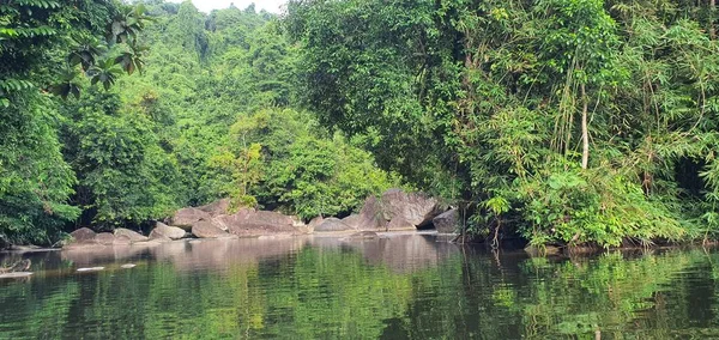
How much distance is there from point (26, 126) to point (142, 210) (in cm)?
2668

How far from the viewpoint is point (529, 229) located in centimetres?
1623

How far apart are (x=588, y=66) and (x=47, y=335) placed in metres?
12.7

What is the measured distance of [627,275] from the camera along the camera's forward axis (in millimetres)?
10438

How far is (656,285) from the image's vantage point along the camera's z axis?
9070 millimetres

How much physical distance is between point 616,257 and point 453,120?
5.67 meters

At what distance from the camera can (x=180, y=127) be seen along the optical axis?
50750mm

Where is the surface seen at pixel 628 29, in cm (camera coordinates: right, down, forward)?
(675, -353, 1706)

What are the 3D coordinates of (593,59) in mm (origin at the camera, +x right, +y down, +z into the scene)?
(5410, -2560, 15711)

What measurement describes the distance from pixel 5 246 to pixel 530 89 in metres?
24.6

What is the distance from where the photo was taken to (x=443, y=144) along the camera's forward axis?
742 inches

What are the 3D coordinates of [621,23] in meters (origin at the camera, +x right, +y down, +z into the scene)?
(6.67, -3.74, 17.33)

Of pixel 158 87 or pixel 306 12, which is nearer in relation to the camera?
pixel 306 12

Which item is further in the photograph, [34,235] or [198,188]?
[198,188]

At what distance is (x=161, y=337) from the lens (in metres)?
7.48

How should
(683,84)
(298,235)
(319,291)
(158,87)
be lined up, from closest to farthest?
(319,291) < (683,84) < (298,235) < (158,87)

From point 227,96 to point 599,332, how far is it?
51.2 m

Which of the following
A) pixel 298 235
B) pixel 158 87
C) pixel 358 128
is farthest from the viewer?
pixel 158 87

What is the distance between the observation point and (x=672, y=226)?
51.5ft

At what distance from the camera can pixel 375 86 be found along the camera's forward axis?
17.0 metres

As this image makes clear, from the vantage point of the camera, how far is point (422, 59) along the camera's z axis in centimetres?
1866

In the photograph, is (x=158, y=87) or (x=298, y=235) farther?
(x=158, y=87)

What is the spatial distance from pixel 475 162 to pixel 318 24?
5416mm
